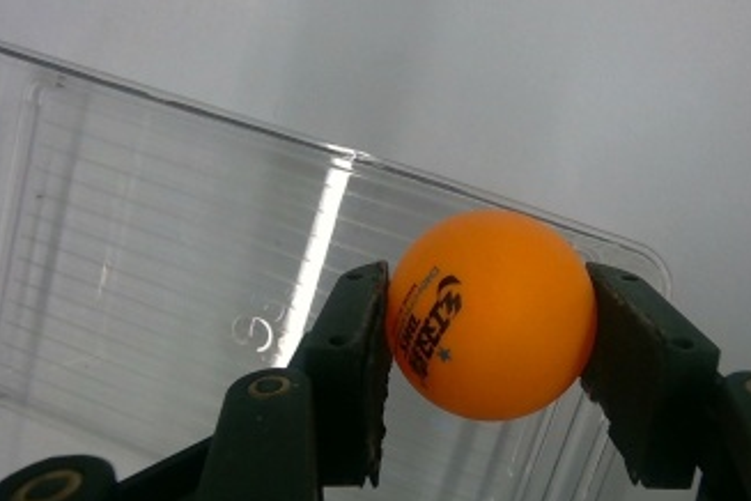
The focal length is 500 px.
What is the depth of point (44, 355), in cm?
23.7
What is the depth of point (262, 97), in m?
0.208
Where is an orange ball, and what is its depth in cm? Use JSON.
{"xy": [492, 299], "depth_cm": 7.4}
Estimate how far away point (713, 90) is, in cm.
18.1
